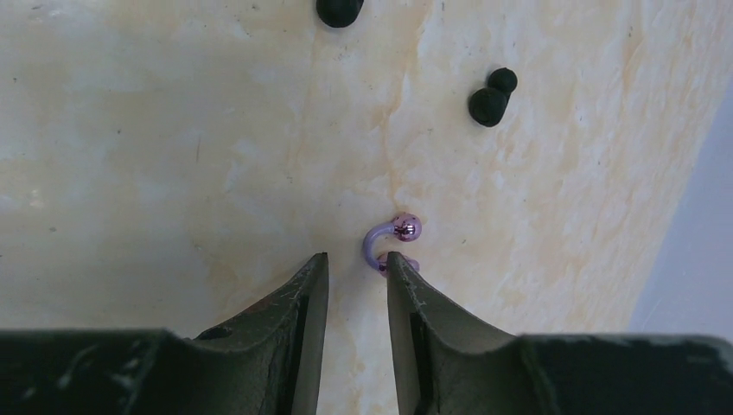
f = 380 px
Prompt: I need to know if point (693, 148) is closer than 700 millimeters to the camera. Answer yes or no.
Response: yes

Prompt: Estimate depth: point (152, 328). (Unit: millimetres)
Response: 121 millimeters

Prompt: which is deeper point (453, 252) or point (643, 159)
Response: point (643, 159)

